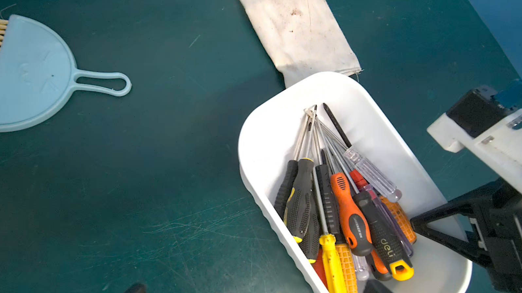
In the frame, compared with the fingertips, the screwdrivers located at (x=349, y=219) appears higher.
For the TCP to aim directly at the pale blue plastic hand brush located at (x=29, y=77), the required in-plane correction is 22.2 centimetres left and 5.3 centimetres up.
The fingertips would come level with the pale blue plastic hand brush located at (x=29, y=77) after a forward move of 16.2 centimetres.
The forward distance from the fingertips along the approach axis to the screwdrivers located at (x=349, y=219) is 11.4 centimetres.
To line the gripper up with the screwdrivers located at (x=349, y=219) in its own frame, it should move 9.8 centimetres right and 7.6 centimetres down.
